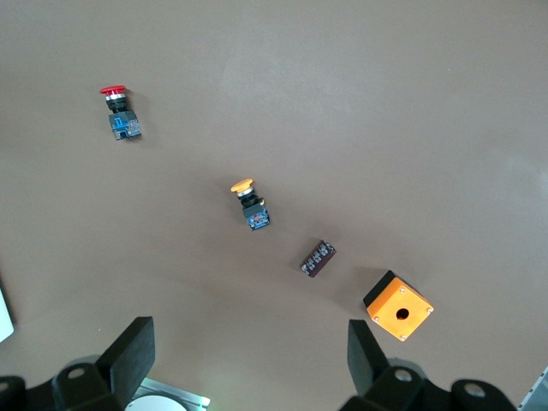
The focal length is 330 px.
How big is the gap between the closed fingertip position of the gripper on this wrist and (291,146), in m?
0.412

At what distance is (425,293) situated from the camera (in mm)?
597

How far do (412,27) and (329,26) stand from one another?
0.415 feet

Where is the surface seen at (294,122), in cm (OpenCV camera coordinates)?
(2.9, -13.5, 53.4)

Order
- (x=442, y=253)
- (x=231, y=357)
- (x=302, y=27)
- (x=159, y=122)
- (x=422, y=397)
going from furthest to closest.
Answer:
(x=231, y=357), (x=442, y=253), (x=159, y=122), (x=302, y=27), (x=422, y=397)

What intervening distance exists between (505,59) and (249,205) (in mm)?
459

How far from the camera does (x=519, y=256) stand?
1.900ft

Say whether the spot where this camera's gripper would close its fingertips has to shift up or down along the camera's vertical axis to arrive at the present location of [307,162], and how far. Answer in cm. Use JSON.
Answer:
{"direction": "up", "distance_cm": 13.3}

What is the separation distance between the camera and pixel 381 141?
0.539 meters

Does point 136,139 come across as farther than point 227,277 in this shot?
No

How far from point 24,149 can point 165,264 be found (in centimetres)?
30.3

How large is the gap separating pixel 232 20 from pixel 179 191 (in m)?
0.283

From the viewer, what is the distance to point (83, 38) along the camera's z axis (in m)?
0.510

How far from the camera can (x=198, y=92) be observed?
527mm

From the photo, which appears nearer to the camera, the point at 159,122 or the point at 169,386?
the point at 159,122

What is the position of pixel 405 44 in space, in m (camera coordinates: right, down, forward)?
(0.199, -0.249, 0.505)

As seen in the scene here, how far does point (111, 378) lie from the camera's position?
0.371 ft

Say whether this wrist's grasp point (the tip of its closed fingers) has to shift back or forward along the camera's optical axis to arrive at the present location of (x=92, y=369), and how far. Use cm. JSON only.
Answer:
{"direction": "back", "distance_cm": 5.3}

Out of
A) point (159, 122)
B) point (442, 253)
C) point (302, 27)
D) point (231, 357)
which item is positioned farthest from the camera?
point (231, 357)

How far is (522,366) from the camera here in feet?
2.061

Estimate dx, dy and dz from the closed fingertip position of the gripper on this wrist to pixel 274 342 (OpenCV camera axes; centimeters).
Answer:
(0.8, 19.8, 46.2)

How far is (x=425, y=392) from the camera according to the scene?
101 mm

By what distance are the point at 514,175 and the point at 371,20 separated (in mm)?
346

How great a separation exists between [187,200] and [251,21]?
0.302m

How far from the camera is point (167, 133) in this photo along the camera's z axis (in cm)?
54.1

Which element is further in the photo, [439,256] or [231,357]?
[231,357]

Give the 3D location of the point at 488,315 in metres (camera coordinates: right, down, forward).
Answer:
(0.392, 0.201, 0.606)
